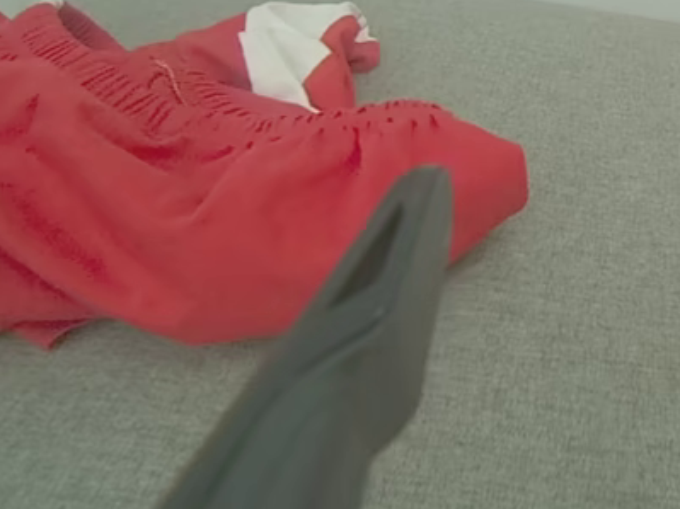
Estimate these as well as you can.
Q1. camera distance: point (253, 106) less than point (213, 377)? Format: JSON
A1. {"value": false}

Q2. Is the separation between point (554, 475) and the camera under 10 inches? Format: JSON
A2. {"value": true}

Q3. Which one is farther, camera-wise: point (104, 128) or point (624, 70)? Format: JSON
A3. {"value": "point (624, 70)"}

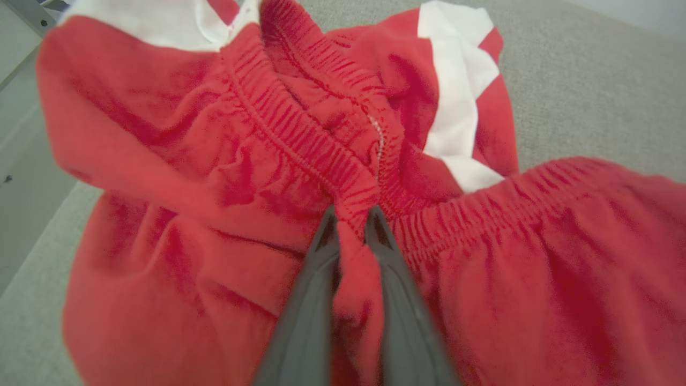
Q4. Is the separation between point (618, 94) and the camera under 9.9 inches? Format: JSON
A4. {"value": true}

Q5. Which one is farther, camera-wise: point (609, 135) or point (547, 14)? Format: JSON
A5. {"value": "point (547, 14)"}

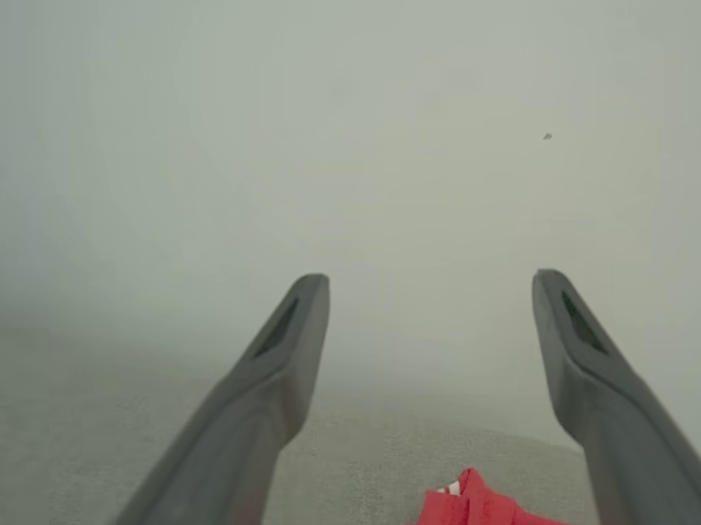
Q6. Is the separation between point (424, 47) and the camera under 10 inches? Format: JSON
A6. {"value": false}

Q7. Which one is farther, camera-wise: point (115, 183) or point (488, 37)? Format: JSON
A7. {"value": "point (115, 183)"}

